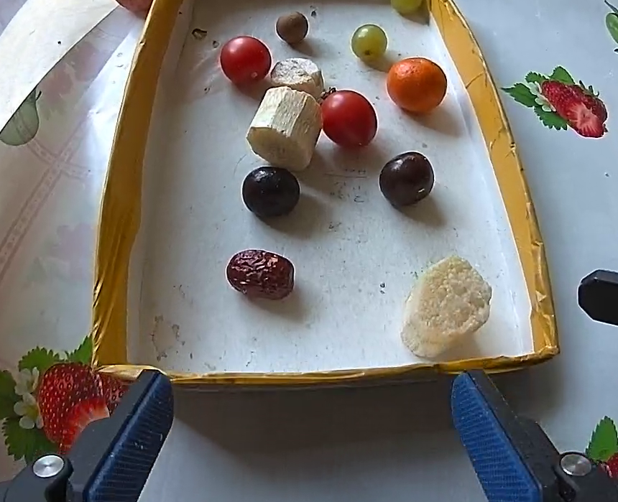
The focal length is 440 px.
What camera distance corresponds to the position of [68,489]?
2.62 inches

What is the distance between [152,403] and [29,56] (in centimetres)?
39.4

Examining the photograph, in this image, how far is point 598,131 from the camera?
265 mm

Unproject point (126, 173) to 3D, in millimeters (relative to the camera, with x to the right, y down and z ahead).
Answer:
(-83, -36, 188)

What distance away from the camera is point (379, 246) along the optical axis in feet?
0.702

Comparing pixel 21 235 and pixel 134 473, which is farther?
pixel 21 235

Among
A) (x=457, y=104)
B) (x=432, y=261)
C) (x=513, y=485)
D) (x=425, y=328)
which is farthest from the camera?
(x=457, y=104)

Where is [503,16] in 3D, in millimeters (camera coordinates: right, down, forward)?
(164, -199, 312)

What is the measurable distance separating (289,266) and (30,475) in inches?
5.50

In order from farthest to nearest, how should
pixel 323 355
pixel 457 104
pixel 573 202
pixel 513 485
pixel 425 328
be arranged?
pixel 457 104, pixel 573 202, pixel 323 355, pixel 425 328, pixel 513 485

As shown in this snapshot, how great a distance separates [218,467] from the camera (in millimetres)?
174

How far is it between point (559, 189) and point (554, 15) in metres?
0.207

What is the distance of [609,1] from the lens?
330mm

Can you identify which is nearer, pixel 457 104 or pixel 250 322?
pixel 250 322

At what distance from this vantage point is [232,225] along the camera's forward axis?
0.216 metres

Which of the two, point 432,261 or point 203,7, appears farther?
point 203,7

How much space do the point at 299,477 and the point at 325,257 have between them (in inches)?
4.02

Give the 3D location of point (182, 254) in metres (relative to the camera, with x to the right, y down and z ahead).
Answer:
(-0.061, 0.002, 0.208)

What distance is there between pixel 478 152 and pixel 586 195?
79 mm

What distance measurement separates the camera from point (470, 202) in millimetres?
227

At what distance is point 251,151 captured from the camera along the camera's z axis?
237 mm

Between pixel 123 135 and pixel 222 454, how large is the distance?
0.150m

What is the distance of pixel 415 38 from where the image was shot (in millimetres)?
287
